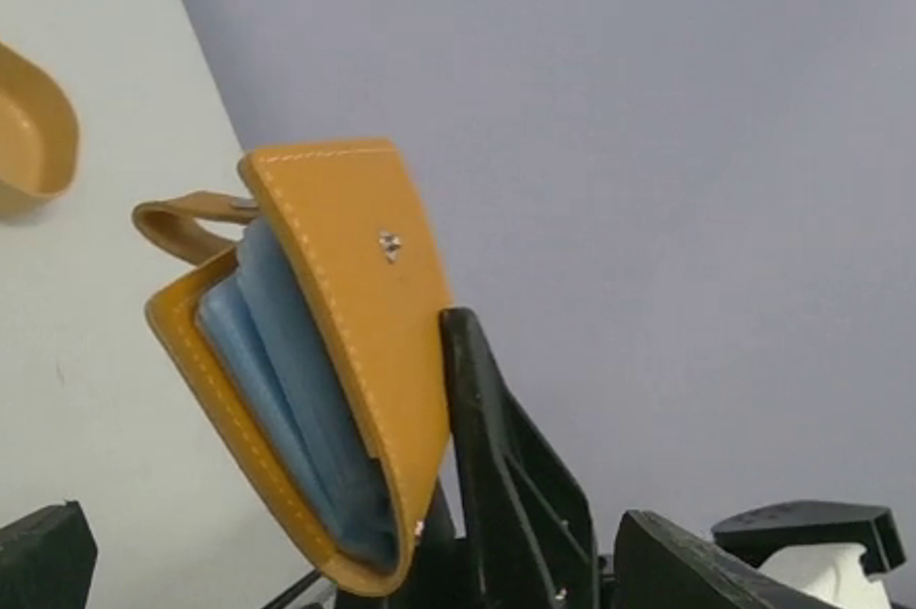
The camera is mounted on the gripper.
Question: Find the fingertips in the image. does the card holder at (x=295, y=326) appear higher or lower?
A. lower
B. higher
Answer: B.

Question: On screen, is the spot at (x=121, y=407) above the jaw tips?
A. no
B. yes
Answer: B.

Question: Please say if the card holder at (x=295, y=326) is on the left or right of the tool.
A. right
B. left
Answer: B.

